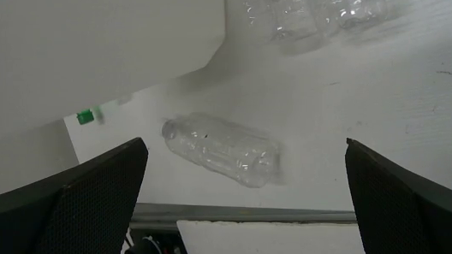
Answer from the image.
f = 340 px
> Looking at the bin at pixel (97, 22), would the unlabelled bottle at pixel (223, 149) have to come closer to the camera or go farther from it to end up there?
Closer
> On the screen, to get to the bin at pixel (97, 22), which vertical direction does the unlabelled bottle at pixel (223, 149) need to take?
Up
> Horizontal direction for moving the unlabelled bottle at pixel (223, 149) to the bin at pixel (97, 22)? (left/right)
Left
